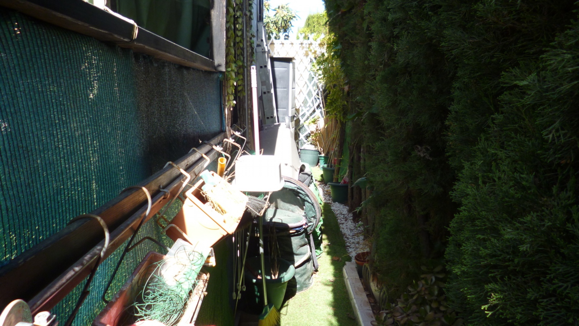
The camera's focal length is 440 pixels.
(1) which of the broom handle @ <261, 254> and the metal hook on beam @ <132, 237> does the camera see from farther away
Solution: That's the broom handle.
